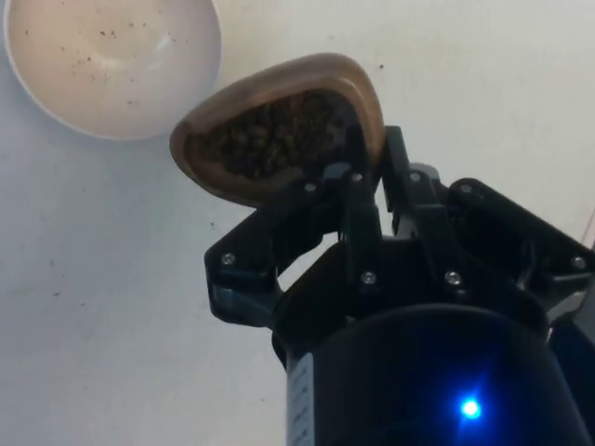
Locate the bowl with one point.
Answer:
[111,64]

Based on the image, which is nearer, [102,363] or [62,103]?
[62,103]

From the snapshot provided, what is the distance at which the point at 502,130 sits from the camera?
1.613ft

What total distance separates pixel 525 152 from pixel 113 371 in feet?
1.410

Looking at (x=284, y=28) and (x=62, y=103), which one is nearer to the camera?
(x=62, y=103)

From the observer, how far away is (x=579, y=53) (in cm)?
46.6

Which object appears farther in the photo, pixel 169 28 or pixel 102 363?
pixel 102 363

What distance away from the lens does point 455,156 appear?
1.623 feet

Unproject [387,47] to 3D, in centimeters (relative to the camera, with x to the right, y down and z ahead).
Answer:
(6.6, -13.8, 42.4)

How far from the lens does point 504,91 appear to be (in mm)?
470

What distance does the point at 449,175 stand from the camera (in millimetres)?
505

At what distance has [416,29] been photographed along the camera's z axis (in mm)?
421

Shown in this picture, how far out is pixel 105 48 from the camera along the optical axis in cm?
37.2

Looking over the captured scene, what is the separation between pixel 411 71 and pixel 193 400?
0.386 metres

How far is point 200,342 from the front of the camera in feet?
1.788

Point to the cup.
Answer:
[280,124]

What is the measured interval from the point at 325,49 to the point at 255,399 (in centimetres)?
37.6

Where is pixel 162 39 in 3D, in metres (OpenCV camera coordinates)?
(-0.091, -0.128, 0.377)

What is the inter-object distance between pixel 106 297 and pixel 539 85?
408 millimetres
